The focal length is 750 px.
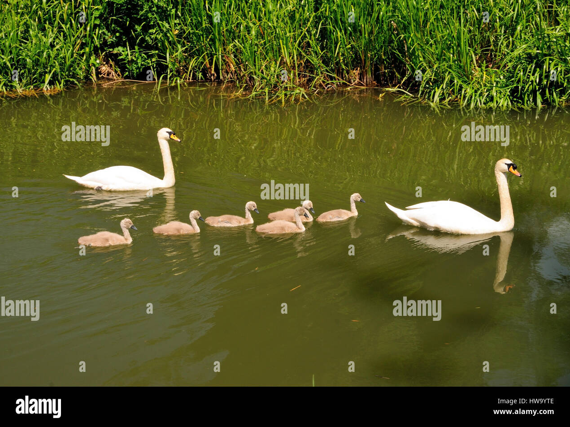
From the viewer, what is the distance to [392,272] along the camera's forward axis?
295 inches

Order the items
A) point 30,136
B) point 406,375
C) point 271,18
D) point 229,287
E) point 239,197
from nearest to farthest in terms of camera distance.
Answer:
point 406,375 < point 229,287 < point 239,197 < point 30,136 < point 271,18

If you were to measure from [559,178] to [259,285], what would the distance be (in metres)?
5.27

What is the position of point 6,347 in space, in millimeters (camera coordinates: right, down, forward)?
(-2210, 1062, 5917)

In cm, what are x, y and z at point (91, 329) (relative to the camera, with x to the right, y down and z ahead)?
(-159, 96, 616)

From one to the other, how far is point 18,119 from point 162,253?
21.5 feet

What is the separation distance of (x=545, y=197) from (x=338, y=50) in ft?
20.2

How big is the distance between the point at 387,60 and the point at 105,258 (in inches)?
347

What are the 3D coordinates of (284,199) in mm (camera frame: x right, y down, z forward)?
(-6, -183, 9523)

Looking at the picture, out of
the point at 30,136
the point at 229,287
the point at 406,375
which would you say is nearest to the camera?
the point at 406,375

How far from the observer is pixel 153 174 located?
418 inches

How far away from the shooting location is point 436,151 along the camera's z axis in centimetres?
1163

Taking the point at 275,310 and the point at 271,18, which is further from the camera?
the point at 271,18

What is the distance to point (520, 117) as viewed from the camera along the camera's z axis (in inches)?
520

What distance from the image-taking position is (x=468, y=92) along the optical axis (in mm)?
13337

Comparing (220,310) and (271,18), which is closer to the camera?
(220,310)

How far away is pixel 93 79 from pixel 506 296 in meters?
11.1

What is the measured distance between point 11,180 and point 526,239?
637 cm

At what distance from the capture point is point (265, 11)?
567 inches

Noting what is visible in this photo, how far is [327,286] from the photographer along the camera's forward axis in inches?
280

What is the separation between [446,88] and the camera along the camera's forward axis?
13.9 meters

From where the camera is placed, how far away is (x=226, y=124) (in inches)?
516

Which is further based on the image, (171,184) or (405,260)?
(171,184)
